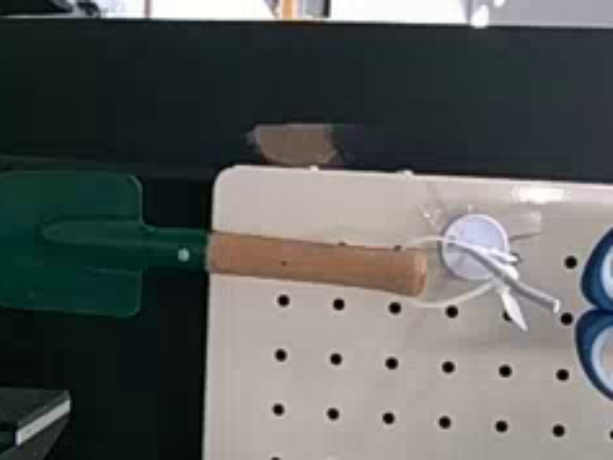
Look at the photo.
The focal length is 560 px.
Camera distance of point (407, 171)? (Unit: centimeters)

31.1 centimeters

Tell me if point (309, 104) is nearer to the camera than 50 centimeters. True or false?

True

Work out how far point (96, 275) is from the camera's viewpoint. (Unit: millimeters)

241 millimeters

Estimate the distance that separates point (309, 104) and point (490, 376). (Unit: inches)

6.9 inches

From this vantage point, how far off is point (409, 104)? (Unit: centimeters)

30.9 centimeters

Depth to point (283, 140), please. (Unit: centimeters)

31.7 centimeters

